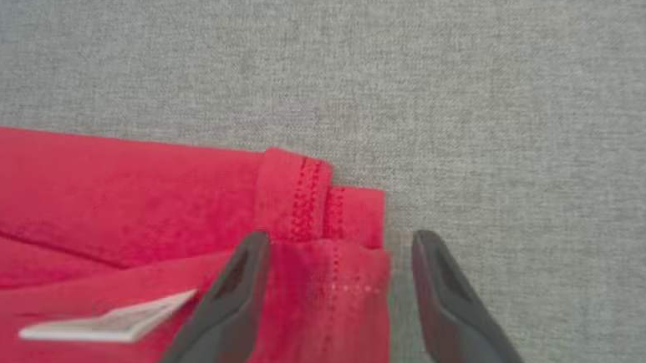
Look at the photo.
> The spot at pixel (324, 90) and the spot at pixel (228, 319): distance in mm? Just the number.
80
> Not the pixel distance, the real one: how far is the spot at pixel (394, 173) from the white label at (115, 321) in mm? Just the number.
90
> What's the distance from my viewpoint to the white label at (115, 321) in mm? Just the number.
114
